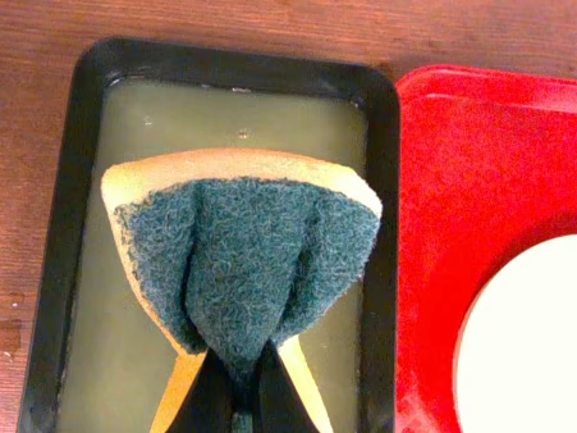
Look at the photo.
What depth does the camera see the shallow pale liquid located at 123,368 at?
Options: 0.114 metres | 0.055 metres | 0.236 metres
0.236 metres
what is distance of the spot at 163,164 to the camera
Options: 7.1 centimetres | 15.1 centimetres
7.1 centimetres
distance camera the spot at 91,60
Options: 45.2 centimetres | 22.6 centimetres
22.6 centimetres
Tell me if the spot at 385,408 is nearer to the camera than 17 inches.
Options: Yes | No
Yes
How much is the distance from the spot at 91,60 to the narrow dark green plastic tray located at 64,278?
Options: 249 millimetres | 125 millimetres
125 millimetres
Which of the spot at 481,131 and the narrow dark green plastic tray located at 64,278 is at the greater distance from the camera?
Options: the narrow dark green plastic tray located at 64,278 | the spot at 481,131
the spot at 481,131
